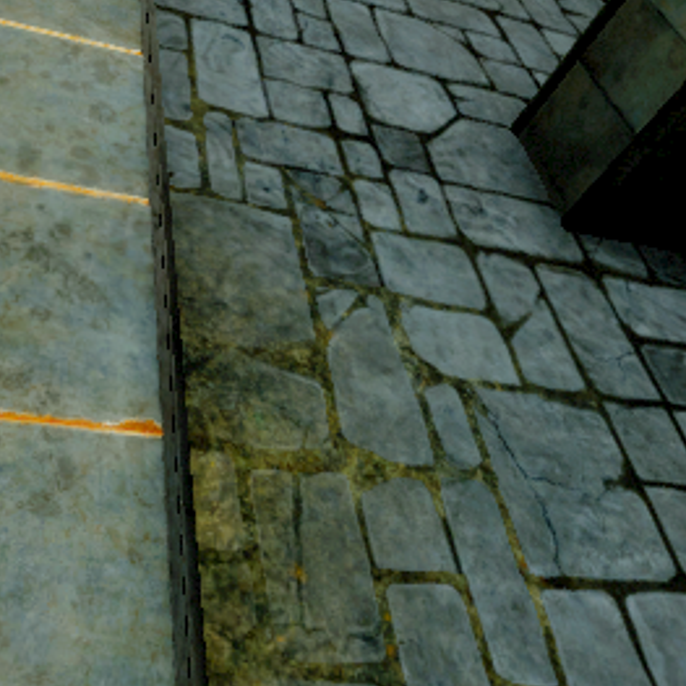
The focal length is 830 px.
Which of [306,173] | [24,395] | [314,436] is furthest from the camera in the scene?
[306,173]

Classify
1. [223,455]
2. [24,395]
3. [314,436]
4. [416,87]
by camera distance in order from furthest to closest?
[416,87], [314,436], [223,455], [24,395]

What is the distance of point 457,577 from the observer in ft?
12.0

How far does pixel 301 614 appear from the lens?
10.6 ft

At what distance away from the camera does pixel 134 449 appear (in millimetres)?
2926

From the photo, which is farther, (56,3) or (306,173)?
(306,173)

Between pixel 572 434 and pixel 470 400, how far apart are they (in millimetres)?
547

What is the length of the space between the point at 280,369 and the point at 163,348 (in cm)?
58

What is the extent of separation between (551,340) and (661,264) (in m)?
1.43

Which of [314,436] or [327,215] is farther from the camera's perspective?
[327,215]

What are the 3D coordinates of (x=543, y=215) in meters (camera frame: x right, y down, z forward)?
(1.25, -0.85, 5.54)

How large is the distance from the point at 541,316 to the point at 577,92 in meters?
1.65

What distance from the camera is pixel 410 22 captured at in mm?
6454

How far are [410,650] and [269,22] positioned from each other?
13.1ft

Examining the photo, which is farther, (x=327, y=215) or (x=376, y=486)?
(x=327, y=215)

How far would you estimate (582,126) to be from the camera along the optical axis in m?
5.47

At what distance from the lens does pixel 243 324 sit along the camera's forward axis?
3.87 m

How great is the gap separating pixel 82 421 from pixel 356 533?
3.97 feet

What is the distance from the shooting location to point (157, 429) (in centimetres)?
301

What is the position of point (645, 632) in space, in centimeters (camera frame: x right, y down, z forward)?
(116, 108, 395)

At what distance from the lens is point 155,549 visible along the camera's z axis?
2781mm

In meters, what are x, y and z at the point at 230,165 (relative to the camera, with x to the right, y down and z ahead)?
(-0.61, -0.97, 4.46)

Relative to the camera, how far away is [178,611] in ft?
9.67
